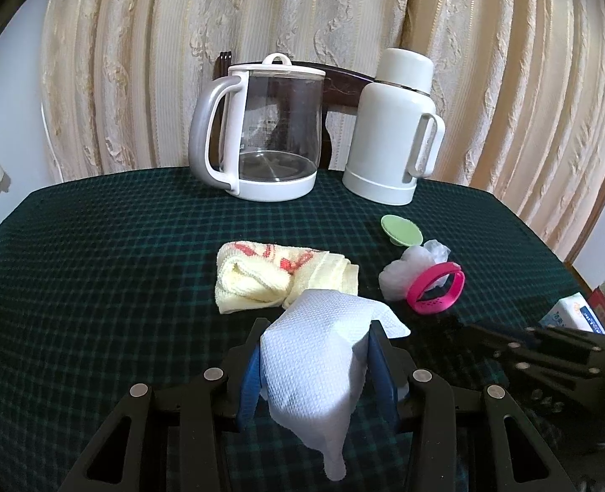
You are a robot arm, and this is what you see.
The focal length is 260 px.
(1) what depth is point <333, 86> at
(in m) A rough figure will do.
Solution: Approx. 0.51m.
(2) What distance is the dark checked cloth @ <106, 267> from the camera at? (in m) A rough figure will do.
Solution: Approx. 0.22m.
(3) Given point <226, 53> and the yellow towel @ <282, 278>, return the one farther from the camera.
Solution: Point <226, 53>.
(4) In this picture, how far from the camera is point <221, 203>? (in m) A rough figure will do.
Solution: Approx. 0.33m.
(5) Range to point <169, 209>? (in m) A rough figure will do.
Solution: Approx. 0.31m.
